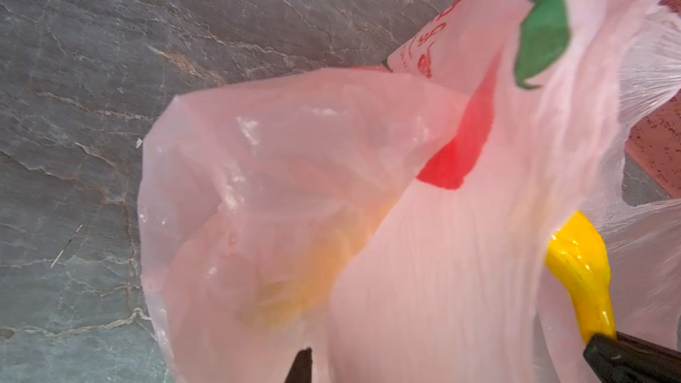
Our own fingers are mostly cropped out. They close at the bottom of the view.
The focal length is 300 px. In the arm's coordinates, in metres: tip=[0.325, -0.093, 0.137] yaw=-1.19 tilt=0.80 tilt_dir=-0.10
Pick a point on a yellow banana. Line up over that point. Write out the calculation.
Yellow banana: pixel (577, 255)
Going straight down, the gripper lands at: (251, 313)
Gap right in the image ~ 0.117 m
Gap up in the image ~ 0.033 m
Image right, in the arm's axes = (cos(yaw), sin(yaw)) = (cos(-1.19), sin(-1.19)) = (0.372, -0.928)
Image up, in the arm's axes = (-sin(yaw), cos(yaw)) = (0.928, 0.372)
Move = gap right * image right + gap up * image up = 0.117 * (0.372, -0.928) + 0.033 * (0.928, 0.372) = (0.074, -0.096) m
Goal = tip + move = (0.325, -0.093) + (0.074, -0.096) = (0.399, -0.189) m
Length of the move = sqrt(0.074**2 + (-0.096)**2) = 0.121 m
Lined up to begin with (within 0.02 m)? 0.121 >= 0.02, so no
